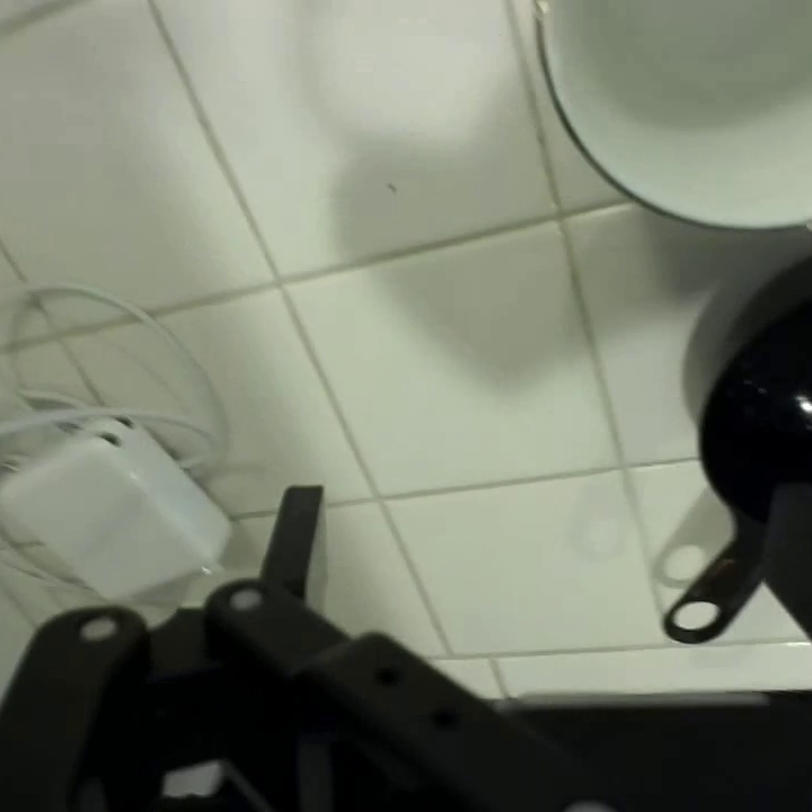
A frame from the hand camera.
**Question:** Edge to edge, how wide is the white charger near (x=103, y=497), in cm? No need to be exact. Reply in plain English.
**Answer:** I'd estimate 8 centimetres.

